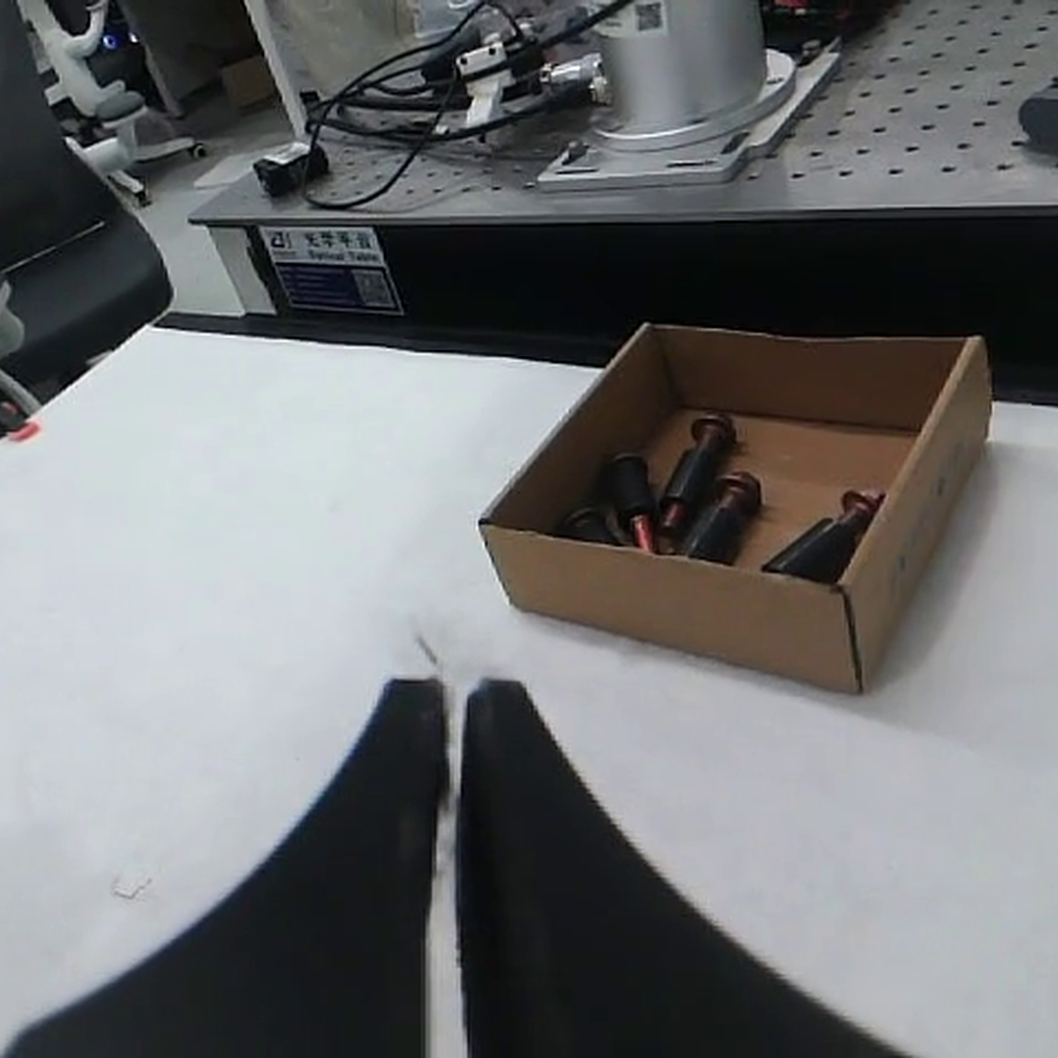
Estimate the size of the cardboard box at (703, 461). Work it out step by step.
True size ≈ 15.7 cm
Endpoints: (560, 425), (944, 523)
Size in the image = √((944 − 560)² + (523 − 425)²) = 396 px
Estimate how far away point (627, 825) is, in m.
0.362
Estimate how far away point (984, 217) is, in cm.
48.8
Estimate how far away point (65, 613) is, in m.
0.572
